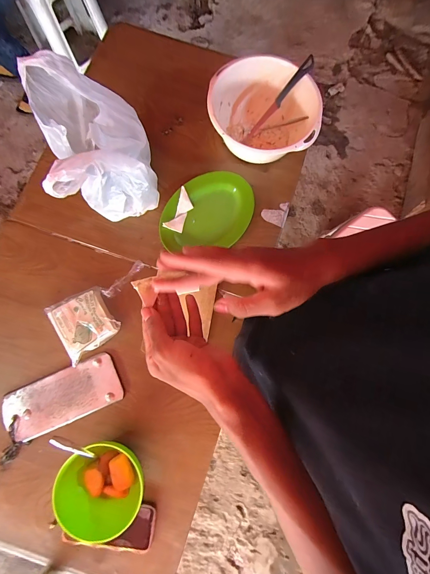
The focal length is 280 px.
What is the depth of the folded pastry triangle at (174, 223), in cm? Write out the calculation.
Opposite edges: (186, 212), (180, 233)
Actual size ≈ 5.0 cm
Size in the image = √((186 − 180)² + (233 − 212)²) = 22 px
Depth = focal length × actual size ÷ size in the image = 280 × 5.0 ÷ 22 = 63.6 cm
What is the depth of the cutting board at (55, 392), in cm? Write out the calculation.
Opposite edges: (3, 425), (117, 373)
Actual size ≈ 25.9 cm
Size in the image = √((117 − 3)² + (425 − 373)²) = 125 px
Depth = focal length × actual size ÷ size in the image = 280 × 25.9 ÷ 125 = 58.0 cm
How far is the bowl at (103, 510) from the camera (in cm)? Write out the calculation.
Opposite edges: (98, 442), (98, 544)
Actual size ≈ 19.0 cm
Size in the image = 544 − 442 = 102 px
Depth = focal length × actual size ÷ size in the image = 280 × 19.0 ÷ 102 = 52.2 cm
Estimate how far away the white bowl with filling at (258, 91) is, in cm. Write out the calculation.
Opposite edges: (207, 109), (322, 109)
Actual size ≈ 26.7 cm
Size in the image = 322 − 207 = 115 px
Depth = focal length × actual size ÷ size in the image = 280 × 26.7 ÷ 115 = 65.0 cm
